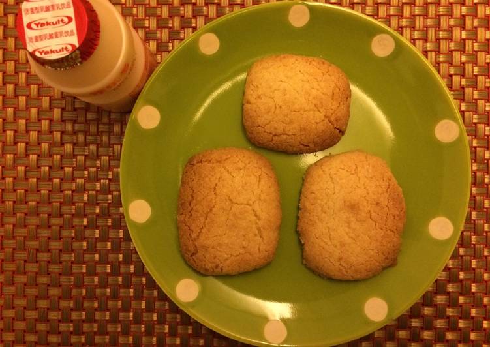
(1) Give your best guess for how wide the golden brown cookie at column 351, row 216 is.
Solution: 5.8 cm wide.
